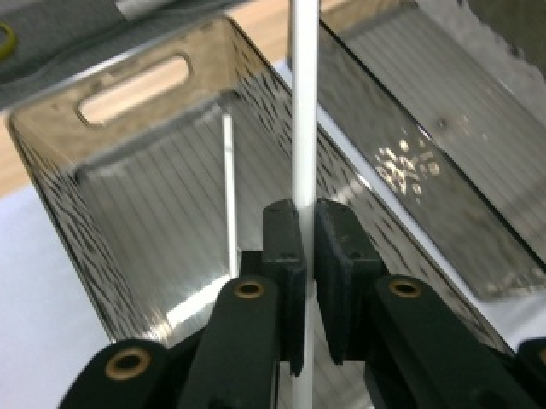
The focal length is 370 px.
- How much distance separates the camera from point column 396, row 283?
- 6.9 centimeters from the camera.
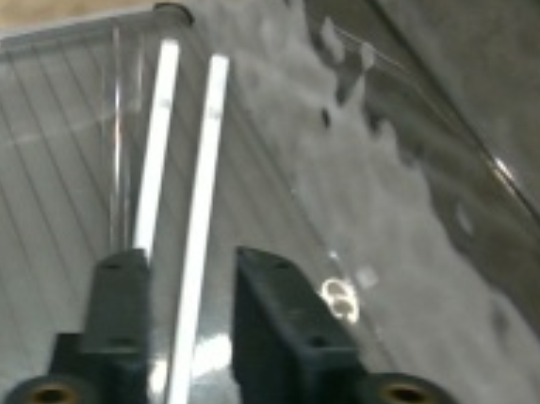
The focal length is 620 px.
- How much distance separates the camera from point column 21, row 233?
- 18.8 centimeters from the camera.
